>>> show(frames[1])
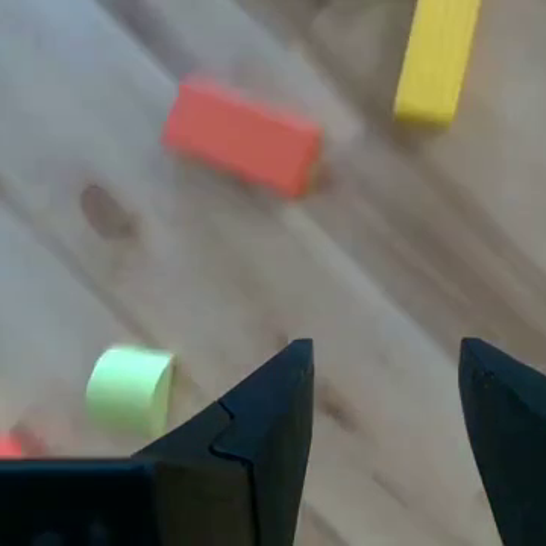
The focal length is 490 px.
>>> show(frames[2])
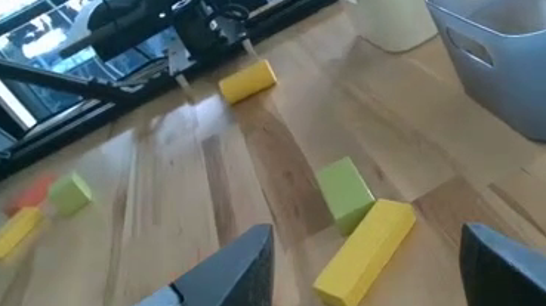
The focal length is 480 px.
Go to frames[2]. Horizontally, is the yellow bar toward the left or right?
left
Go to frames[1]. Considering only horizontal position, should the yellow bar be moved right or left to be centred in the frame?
left
